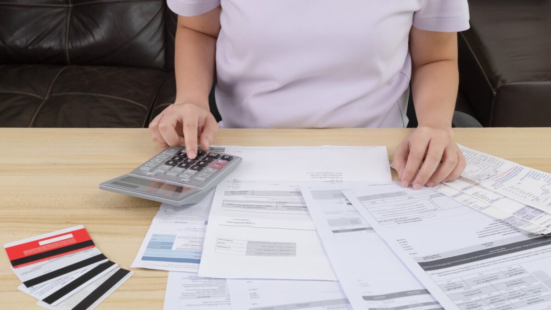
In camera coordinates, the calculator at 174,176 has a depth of 96.2 cm.
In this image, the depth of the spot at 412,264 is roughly 81.7 cm.
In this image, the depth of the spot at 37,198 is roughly 95.2 cm.
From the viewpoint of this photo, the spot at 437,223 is 88.5 cm away.
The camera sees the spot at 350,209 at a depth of 91.6 cm.
